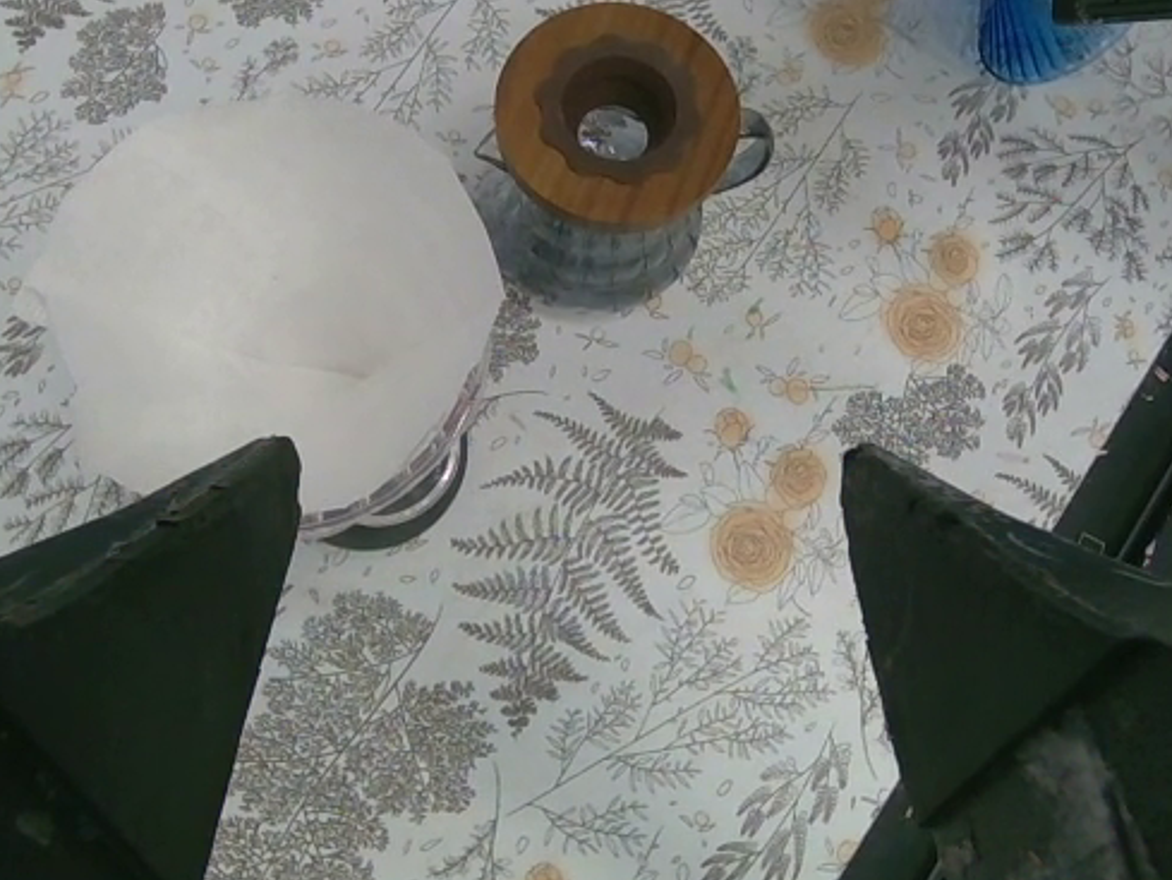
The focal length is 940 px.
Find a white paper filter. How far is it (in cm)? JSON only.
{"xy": [272, 264], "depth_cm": 24.4}
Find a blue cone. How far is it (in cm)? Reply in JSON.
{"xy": [1022, 46], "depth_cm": 49.6}
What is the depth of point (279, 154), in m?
0.24
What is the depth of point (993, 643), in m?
0.10
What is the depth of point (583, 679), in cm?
41.9
